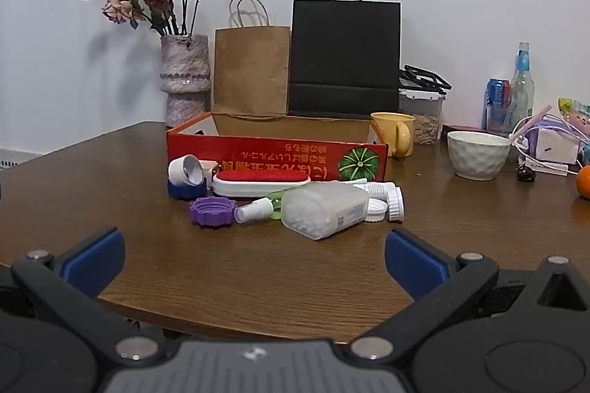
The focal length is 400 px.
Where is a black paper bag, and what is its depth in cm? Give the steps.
Location: (343, 60)
Edge pixels: (290, 57), (399, 60)
Span in the image = √((399 − 290)² + (60 − 57)²) = 109 px
True span ≈ 25.1 cm
Depth = focal length × true span / span in the image = 400 × 25.1 / 109 = 92.1 cm
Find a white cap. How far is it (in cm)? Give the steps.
Location: (260, 210)
Edge pixels: (234, 214), (273, 206)
Span in the image = √((273 − 234)² + (214 − 206)²) = 40 px
True span ≈ 4.5 cm
Depth = focal length × true span / span in the image = 400 × 4.5 / 40 = 45.0 cm
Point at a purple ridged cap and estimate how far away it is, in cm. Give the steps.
Location: (208, 210)
Edge pixels: (190, 211), (234, 211)
Span in the image = 234 − 190 = 44 px
True span ≈ 4.9 cm
Depth = focal length × true span / span in the image = 400 × 4.9 / 44 = 44.5 cm
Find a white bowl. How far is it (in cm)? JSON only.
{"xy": [477, 155], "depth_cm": 58.4}
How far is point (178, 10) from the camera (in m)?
1.016
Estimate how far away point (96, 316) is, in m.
0.063
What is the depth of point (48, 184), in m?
0.559
